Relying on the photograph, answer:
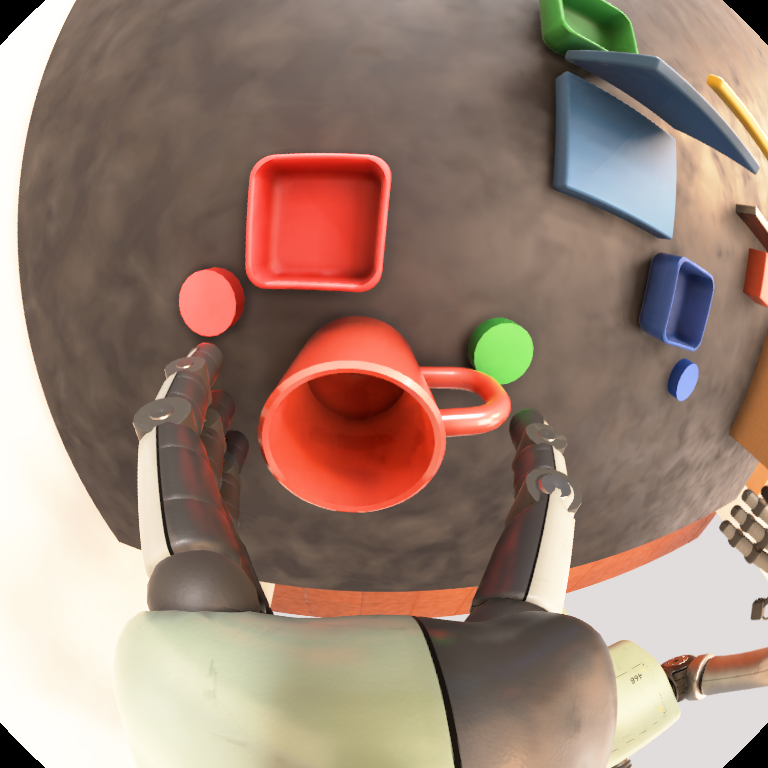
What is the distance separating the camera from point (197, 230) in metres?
0.132

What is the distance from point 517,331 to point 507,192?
0.076 meters

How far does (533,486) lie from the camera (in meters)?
0.086

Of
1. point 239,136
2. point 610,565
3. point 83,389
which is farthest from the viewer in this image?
point 610,565

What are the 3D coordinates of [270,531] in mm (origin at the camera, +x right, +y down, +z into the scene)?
(-98, 127, 233)

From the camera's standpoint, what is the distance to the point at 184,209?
12.5cm

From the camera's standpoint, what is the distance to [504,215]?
0.449 feet

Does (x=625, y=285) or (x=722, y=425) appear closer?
(x=625, y=285)

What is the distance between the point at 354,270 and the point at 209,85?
14.6 centimetres

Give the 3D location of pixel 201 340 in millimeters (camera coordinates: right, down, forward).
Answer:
(-108, -26, 159)

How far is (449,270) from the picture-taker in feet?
0.492

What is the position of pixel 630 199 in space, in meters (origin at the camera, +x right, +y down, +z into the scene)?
(0.145, -0.108, 0.117)

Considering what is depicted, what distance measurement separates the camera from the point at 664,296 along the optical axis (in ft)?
0.440

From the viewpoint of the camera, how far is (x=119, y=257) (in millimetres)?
131

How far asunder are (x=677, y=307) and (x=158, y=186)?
36.0 cm

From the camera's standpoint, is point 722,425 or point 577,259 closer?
point 577,259

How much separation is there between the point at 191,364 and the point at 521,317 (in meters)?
0.164

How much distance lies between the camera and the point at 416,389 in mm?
97

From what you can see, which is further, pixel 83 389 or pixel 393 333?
pixel 83 389

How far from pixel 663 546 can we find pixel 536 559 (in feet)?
13.034

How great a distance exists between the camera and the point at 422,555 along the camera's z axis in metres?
0.255

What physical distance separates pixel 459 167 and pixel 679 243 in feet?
0.598

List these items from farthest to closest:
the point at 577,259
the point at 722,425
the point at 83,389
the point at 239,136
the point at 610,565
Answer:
the point at 610,565 → the point at 722,425 → the point at 83,389 → the point at 577,259 → the point at 239,136
